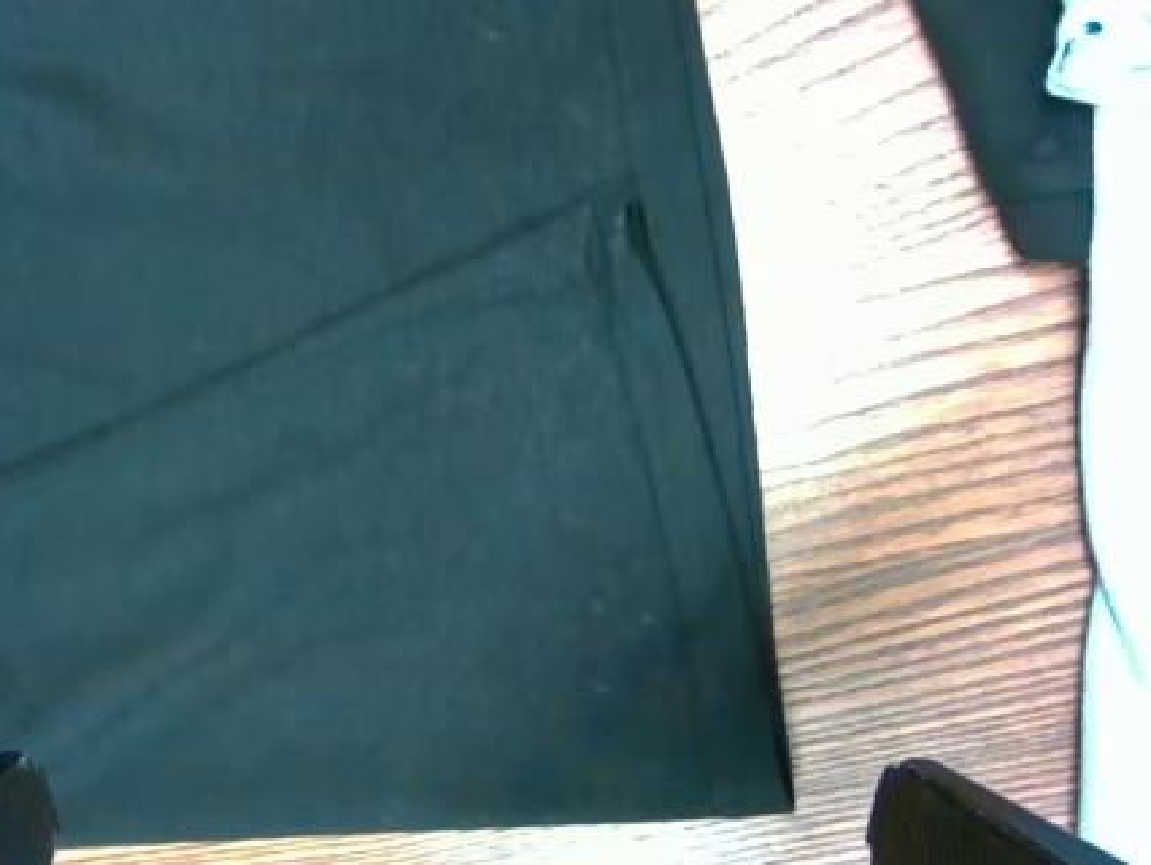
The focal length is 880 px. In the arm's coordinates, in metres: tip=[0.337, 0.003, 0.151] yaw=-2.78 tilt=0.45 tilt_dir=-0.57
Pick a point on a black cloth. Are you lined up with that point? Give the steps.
Black cloth: at (182, 444)
Going straight down, the gripper lands at: (619, 567)
Offset right in the picture ≈ -0.144 m
Offset up in the picture ≈ 0.033 m
Picture right, in the arm's axes = (cos(yaw), sin(yaw)) = (cos(-2.78), sin(-2.78)) = (-0.935, -0.354)
Picture up, in the arm's axes = (-sin(yaw), cos(yaw)) = (0.354, -0.935)
Move = offset right × picture right + offset up × picture up = -0.144 × (-0.935, -0.354) + 0.033 × (0.354, -0.935) = (0.146, 0.020) m
Target = tip + move = (0.337, 0.003) + (0.146, 0.020) = (0.483, 0.023) m
Length of the move = √(0.146² + 0.020²) = 0.147 m
Lined up (within 0.02 m)? 0.147 ≥ 0.02, so no
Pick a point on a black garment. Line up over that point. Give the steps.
Black garment: at (992, 39)
Going straight down, the gripper lands at: (619, 567)
Offset right in the picture ≈ 0.087 m
Offset up in the picture ≈ 0.134 m
Picture right, in the arm's axes = (cos(yaw), sin(yaw)) = (cos(-2.78), sin(-2.78)) = (-0.935, -0.354)
Picture up, in the arm's axes = (-sin(yaw), cos(yaw)) = (0.354, -0.935)
Move = offset right × picture right + offset up × picture up = 0.087 × (-0.935, -0.354) + 0.134 × (0.354, -0.935) = (-0.034, -0.156) m
Target = tip + move = (0.337, 0.003) + (-0.034, -0.156) = (0.303, -0.153) m
Length of the move = √((-0.034)² + (-0.156)²) = 0.160 m
Lined up to begin with (within 0.02 m)? 0.160 ≥ 0.02, so no
